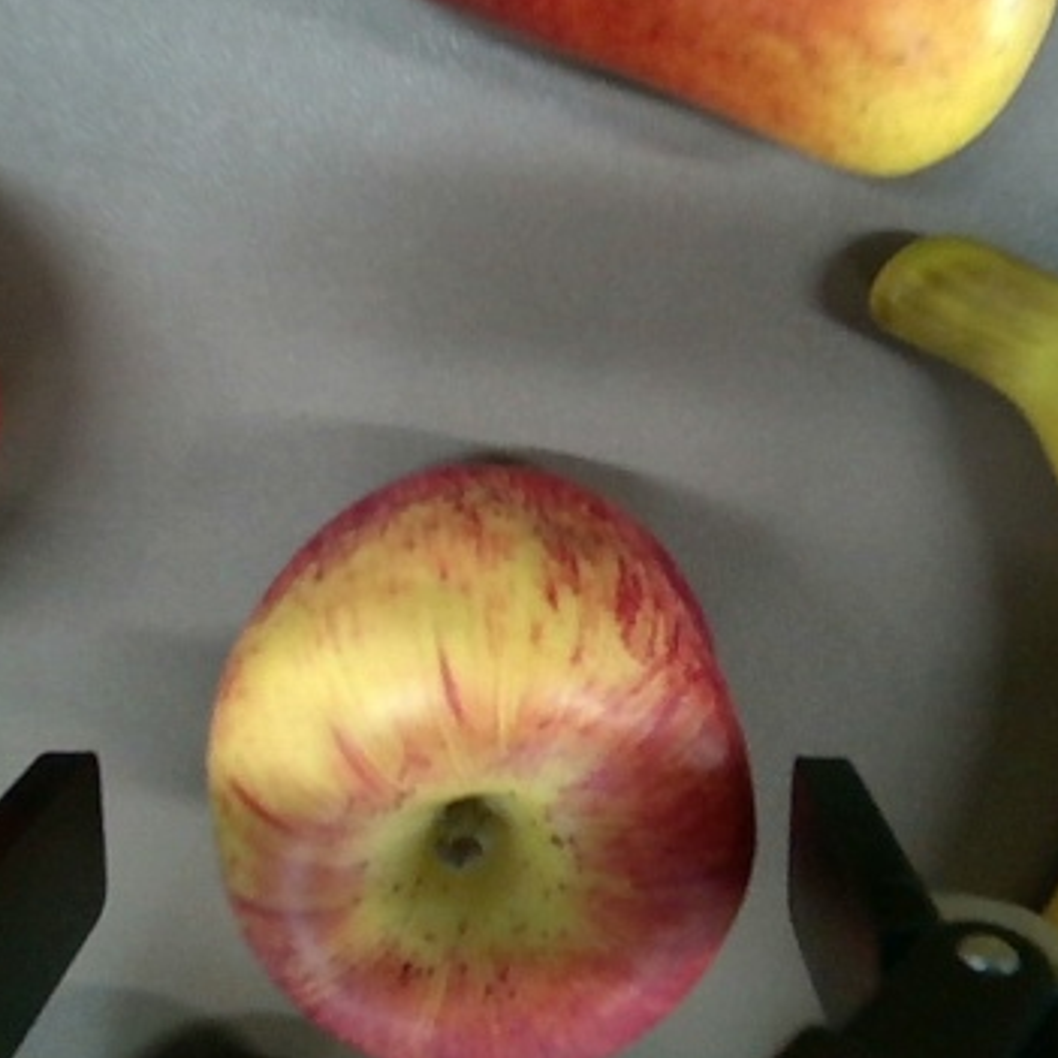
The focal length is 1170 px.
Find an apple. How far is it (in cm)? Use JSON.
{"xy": [480, 767], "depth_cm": 12.9}
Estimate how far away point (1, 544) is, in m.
0.195
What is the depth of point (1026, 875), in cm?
20.1
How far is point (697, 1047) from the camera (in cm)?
20.9
